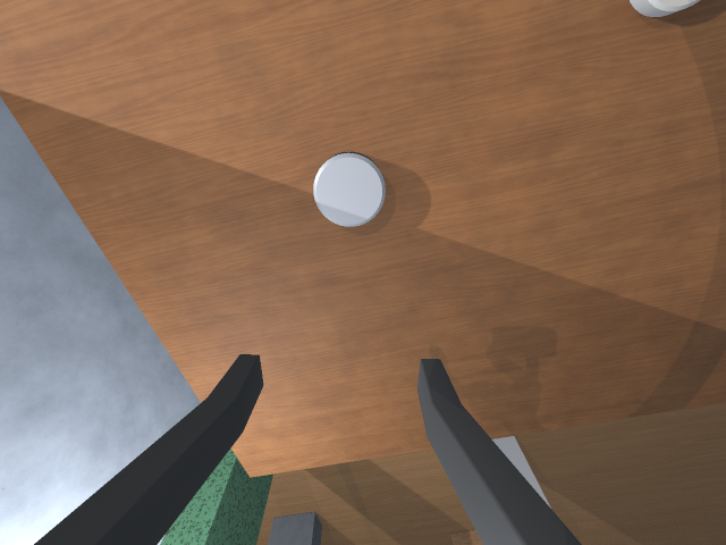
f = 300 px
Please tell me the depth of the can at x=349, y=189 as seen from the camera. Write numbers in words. thirty-four centimetres
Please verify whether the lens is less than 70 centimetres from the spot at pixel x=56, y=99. yes
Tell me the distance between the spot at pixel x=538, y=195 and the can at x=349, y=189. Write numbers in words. twenty-five centimetres
